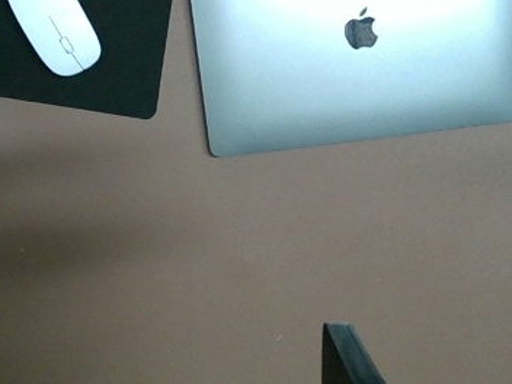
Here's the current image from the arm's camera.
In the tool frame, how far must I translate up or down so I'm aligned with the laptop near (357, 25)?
up: 12.3 centimeters

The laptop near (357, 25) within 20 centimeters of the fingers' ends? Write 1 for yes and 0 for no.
0

